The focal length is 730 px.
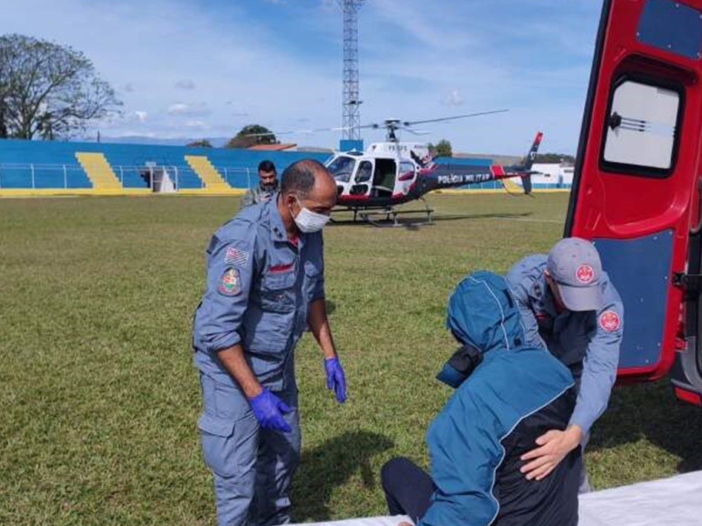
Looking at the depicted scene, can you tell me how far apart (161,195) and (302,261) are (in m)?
38.3

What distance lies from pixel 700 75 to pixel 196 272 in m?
8.79

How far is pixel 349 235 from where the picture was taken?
17989 mm

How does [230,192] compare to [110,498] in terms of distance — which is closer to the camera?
[110,498]

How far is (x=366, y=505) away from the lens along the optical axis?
12.5 ft

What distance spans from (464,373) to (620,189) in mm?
1858

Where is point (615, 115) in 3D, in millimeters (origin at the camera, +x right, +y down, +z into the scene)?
(1328, -737, 3638)

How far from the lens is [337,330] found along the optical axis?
7.52 m

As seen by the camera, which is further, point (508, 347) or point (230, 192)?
point (230, 192)

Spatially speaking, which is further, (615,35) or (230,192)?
(230,192)

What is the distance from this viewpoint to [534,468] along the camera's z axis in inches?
88.6

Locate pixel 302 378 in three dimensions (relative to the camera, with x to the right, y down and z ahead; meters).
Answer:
(-0.40, 0.94, 5.92)

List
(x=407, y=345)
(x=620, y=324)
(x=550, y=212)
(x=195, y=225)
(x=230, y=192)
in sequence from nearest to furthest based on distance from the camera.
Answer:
(x=620, y=324) < (x=407, y=345) < (x=195, y=225) < (x=550, y=212) < (x=230, y=192)

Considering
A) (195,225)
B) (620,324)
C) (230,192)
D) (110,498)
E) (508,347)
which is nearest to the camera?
(508,347)

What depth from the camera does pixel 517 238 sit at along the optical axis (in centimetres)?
1779

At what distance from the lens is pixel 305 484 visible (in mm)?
4052

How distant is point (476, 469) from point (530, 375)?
1.08 feet

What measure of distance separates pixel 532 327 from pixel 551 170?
229ft

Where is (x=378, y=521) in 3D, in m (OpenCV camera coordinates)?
(0.10, 0.97, 2.70)

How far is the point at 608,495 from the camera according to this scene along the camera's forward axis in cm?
295

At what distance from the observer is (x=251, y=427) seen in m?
3.03

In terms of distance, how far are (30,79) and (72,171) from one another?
15323 millimetres

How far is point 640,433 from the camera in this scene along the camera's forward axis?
4.77 m
